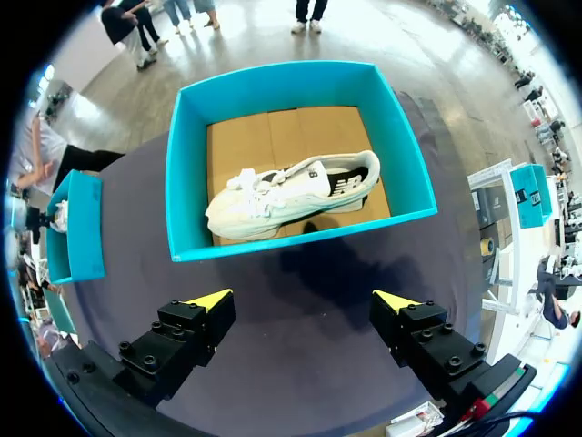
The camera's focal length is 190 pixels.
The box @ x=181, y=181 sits 25 cm from the camera.
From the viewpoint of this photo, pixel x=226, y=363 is 32 cm away.
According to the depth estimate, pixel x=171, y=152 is 22 cm from the camera.
